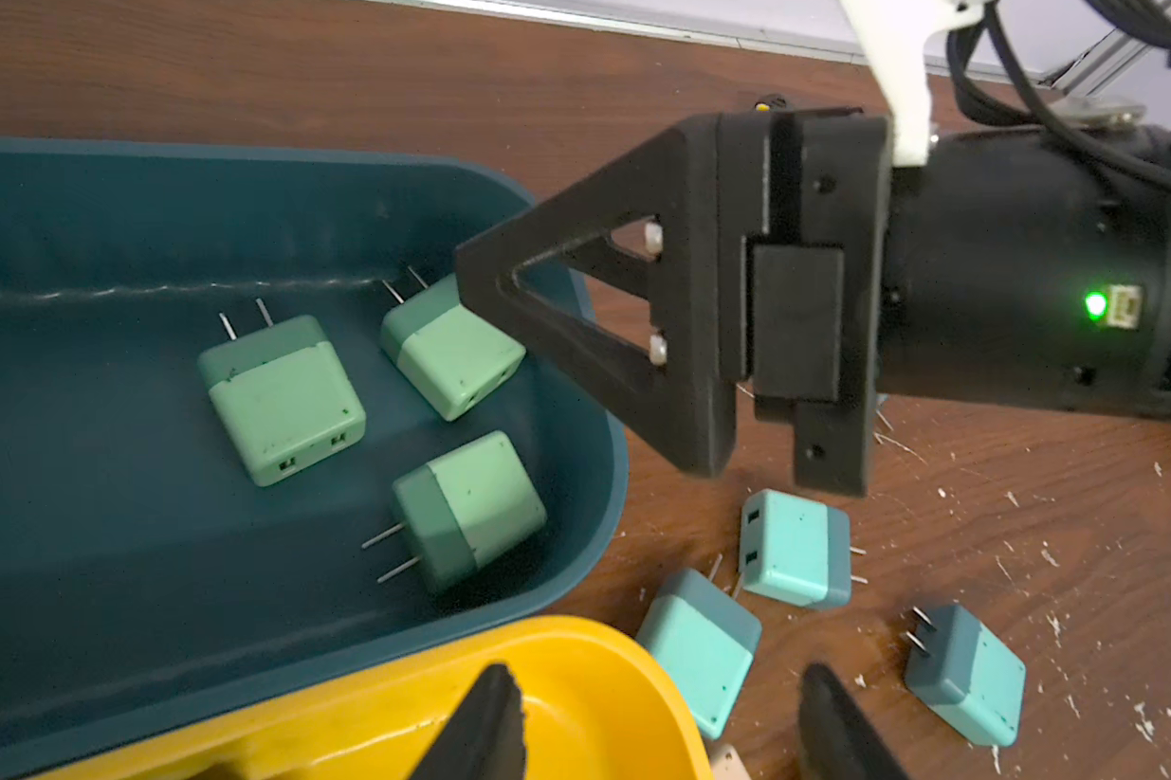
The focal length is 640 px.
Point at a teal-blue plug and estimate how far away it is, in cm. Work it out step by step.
Location: (967, 677)
Edges: (933, 710), (997, 639)
Size in the image = sqrt((997 - 933)**2 + (710 - 639)**2) = 96 px
Actual size ~ 4.4 cm
Depth = focal length * actual size / size in the image = 640 * 4.4 / 96 = 29.3 cm
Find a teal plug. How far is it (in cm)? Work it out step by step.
Location: (291, 412)
Edges: (252, 332), (316, 461)
Size in the image = sqrt((316 - 252)**2 + (461 - 332)**2) = 144 px
Actual size ~ 5.0 cm
Depth = focal length * actual size / size in the image = 640 * 5.0 / 144 = 22.2 cm
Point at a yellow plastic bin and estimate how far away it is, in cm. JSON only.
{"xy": [322, 748], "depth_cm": 20.1}
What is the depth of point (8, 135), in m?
0.261
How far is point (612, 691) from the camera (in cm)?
21.0
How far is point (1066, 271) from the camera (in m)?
0.110
